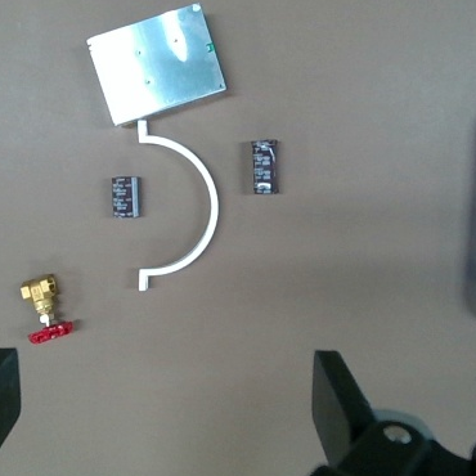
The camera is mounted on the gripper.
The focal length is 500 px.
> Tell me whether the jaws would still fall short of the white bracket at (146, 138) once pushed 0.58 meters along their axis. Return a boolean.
False
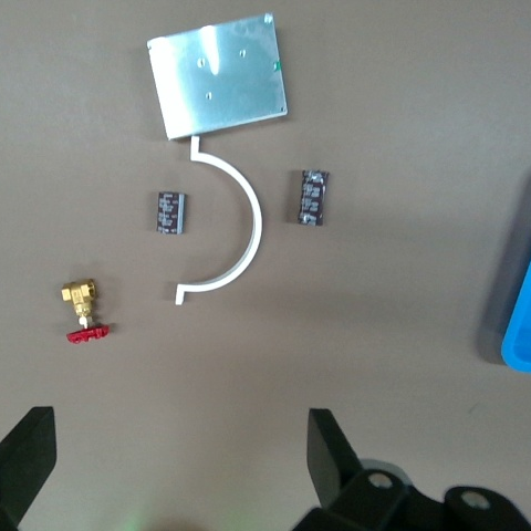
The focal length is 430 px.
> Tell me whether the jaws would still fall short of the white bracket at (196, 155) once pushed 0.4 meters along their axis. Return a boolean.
False
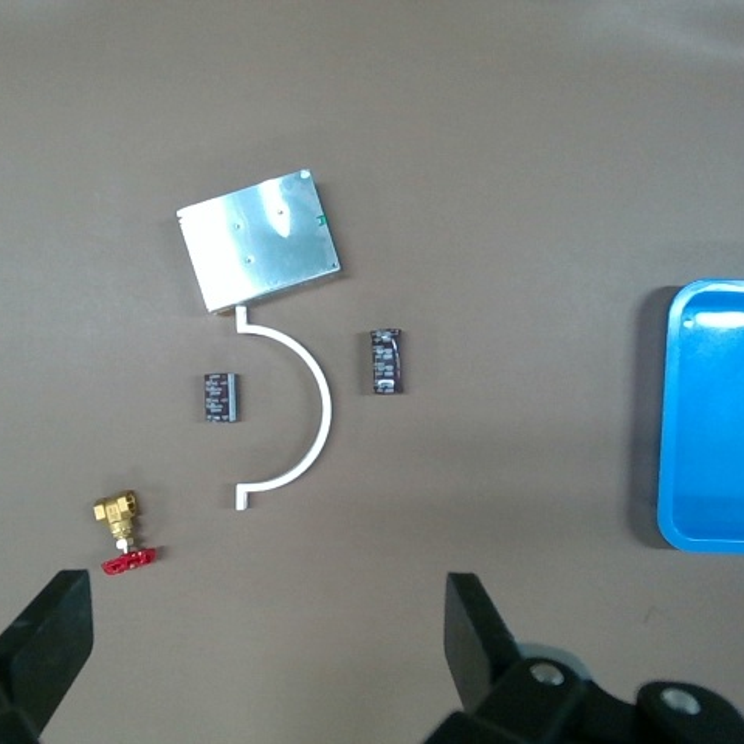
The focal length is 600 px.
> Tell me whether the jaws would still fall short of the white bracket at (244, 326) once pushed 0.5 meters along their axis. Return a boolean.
False
